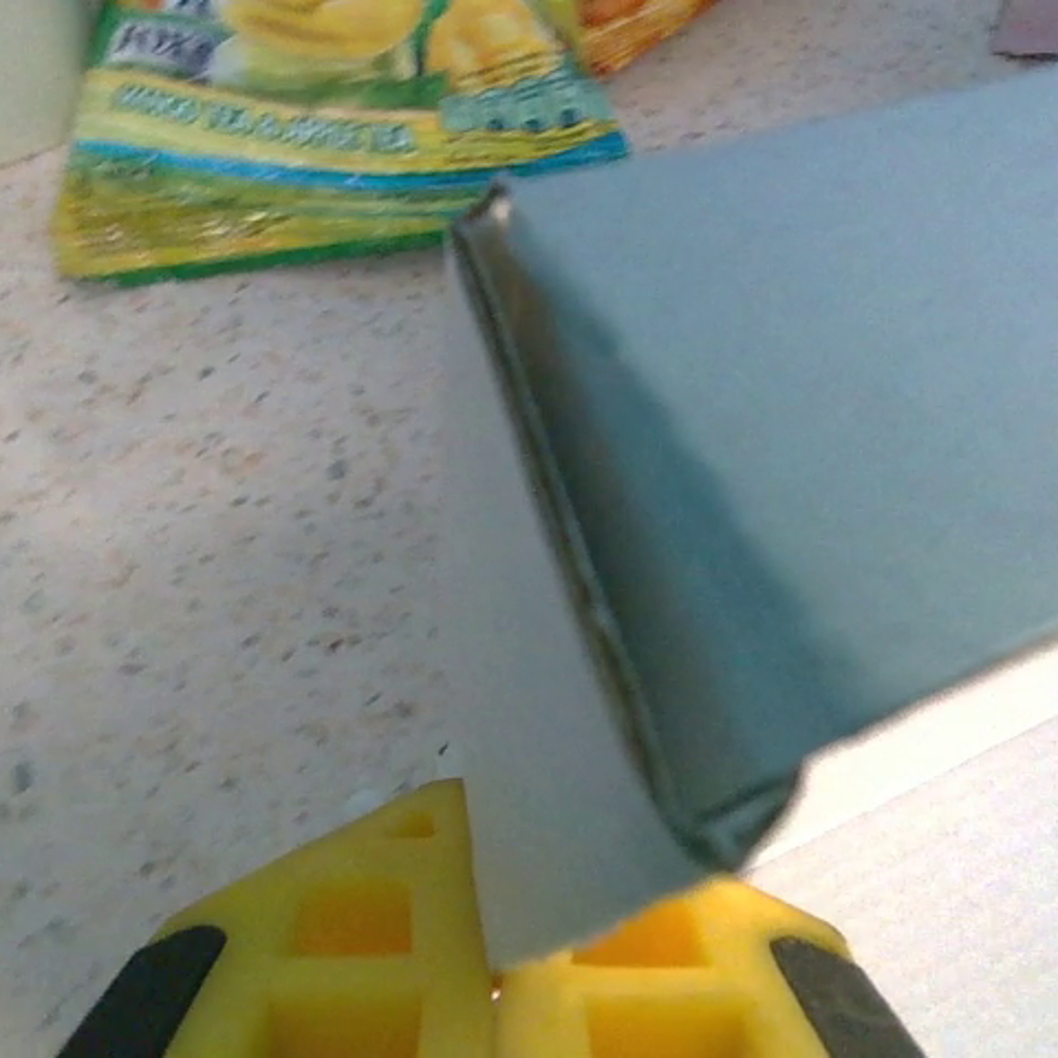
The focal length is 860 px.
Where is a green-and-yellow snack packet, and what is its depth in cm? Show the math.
Position in the image: (331, 133)
Edges: (73, 142), (627, 142)
Apparent size = 627 − 73 = 554 px
True size ≈ 12.5 cm
Distance = focal length × true size ÷ apparent size = 860 × 12.5 ÷ 554 = 19.4 cm
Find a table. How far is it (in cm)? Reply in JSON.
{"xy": [67, 574], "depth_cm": 17.3}
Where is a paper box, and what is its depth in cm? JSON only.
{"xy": [838, 419], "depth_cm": 5.0}
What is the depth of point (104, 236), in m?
0.19
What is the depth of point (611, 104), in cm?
23.7
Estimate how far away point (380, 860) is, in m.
0.07
